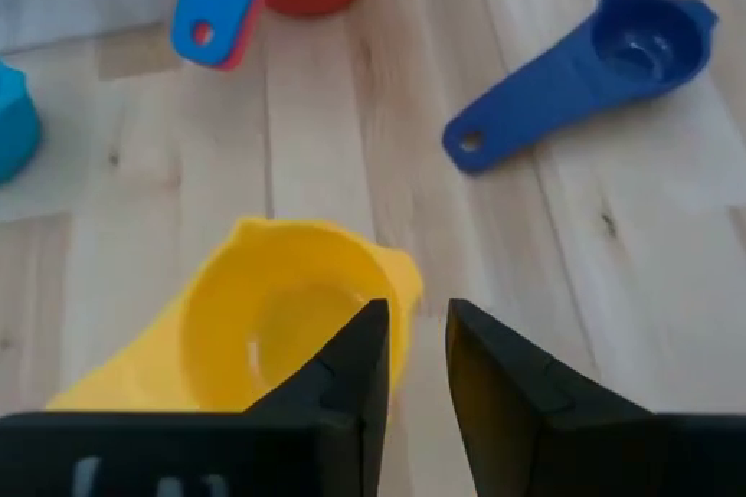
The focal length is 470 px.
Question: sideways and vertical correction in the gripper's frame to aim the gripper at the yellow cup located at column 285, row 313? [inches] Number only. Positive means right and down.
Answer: (-1.9, 1.5)

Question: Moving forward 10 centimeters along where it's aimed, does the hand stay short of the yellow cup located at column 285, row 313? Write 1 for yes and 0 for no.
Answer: 0

